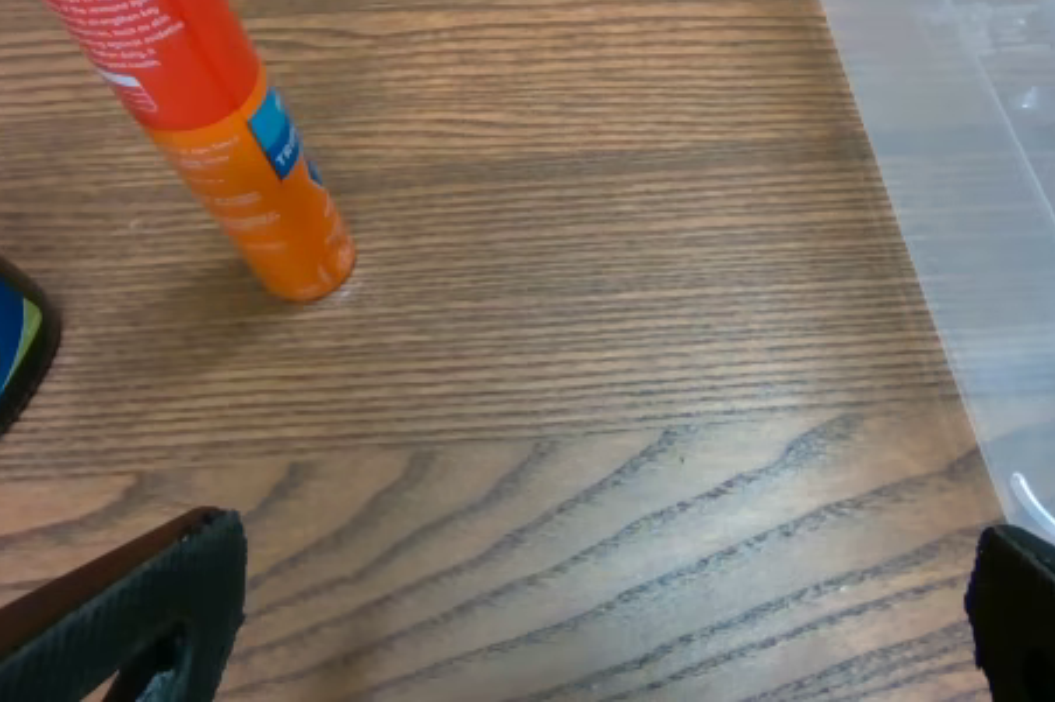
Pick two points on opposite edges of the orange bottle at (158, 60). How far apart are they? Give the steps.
True span ≈ 2.7 cm
Edge pixels: (118, 92), (230, 4)
Apparent span = √((230 - 118)² + (92 - 4)²) = 142 px
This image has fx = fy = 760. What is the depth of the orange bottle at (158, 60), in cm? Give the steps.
Depth = focal length · true span / apparent span = 760 · 2.7 / 142 = 14.5 cm
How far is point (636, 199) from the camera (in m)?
0.231
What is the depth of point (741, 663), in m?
0.171
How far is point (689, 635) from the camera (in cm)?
17.4
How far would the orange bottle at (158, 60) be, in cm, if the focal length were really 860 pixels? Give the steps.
Depth = focal length · true span / apparent span = 860 · 2.7 / 142 = 16.4 cm
